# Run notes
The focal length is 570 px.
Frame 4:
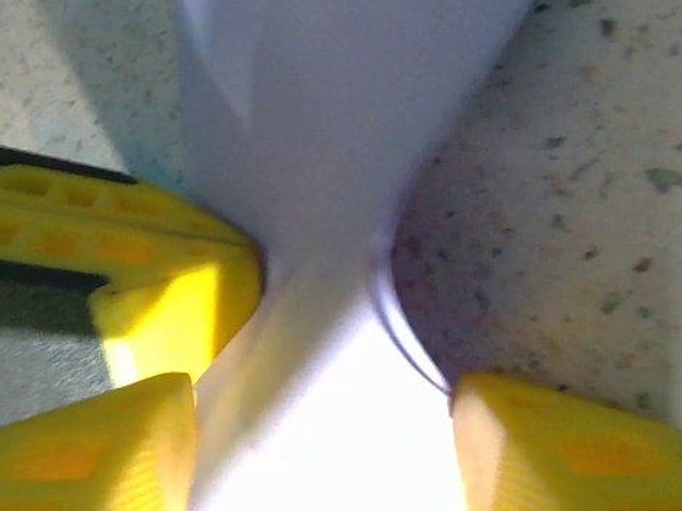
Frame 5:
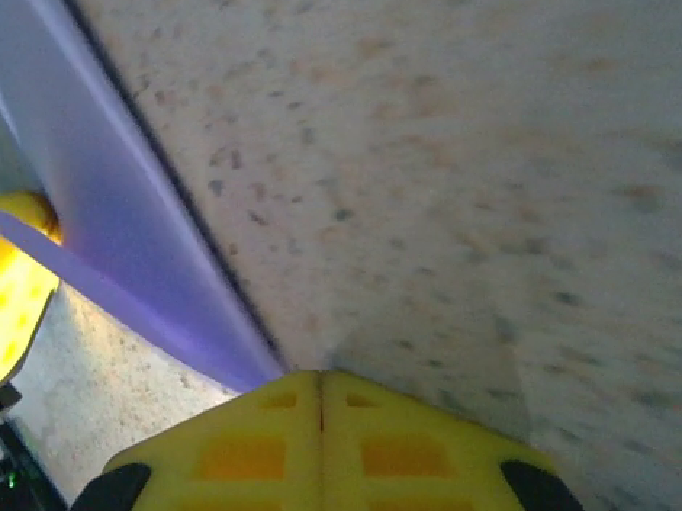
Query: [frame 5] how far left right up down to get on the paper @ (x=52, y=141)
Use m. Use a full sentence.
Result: You point straight at the paper @ (x=52, y=141) after moving 0.076 m left and 0.014 m up.
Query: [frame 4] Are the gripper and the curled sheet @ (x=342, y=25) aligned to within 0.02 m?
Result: no
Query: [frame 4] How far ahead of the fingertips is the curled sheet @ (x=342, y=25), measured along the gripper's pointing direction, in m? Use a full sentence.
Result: Looking down the gripper's axis, the fingertips are behind the curled sheet @ (x=342, y=25) by 0.037 m.
